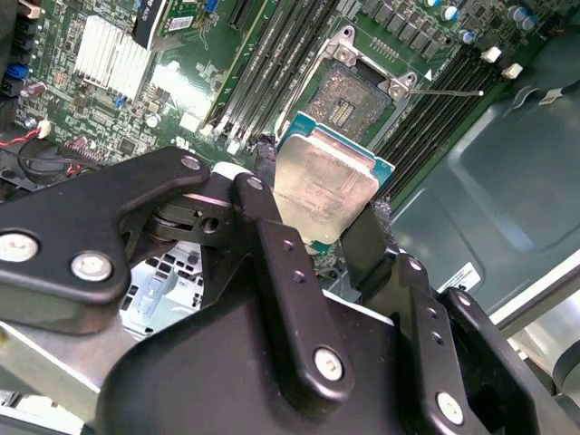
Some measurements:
which is nearer, the point at (415, 29) or the point at (136, 307)
=> The point at (415, 29), by the look of it.
For this image, is the point at (512, 222) less than 80 mm away from the camera? (Y/N)
=> N
Of the point at (410, 407) and the point at (68, 140), which one is farther from the camera?
=> I think the point at (68, 140).
Can you tell how far the point at (291, 191) is from the camera? I need it in mm. A rough figure will do.
=> I'd say 146 mm.
160 mm: is the point at (543, 111) farther than that from the camera? (Y/N)
=> Y
Estimate the true distance between the point at (543, 111) and the point at (410, 407). I need it in mm. A rough figure will do.
=> Just about 233 mm.
